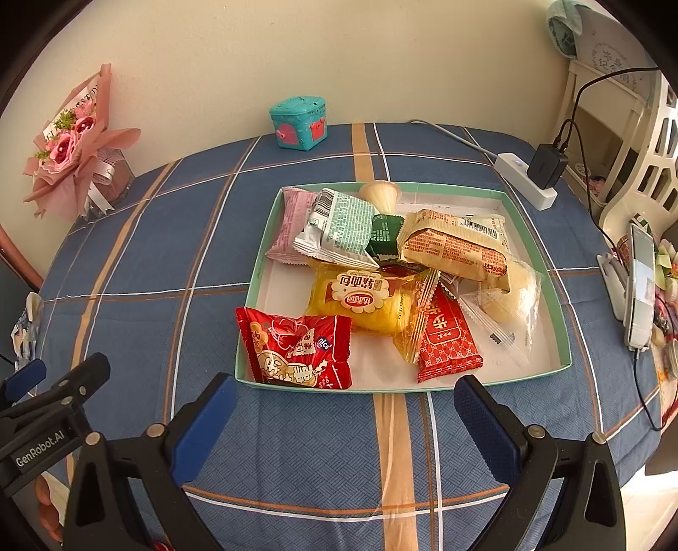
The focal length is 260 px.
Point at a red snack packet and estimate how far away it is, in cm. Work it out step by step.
Pixel: (304, 351)
Edges: (290, 385), (296, 318)
Apparent span = √((296 - 290)² + (385 - 318)²) = 67 px
Real span ≈ 4.7 cm
Depth = focal length · real span / apparent span = 260 · 4.7 / 67 = 18.2 cm
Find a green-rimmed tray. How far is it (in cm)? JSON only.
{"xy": [279, 288], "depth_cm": 24.7}
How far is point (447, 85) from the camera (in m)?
0.36
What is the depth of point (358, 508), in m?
0.15
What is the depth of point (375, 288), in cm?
18.0
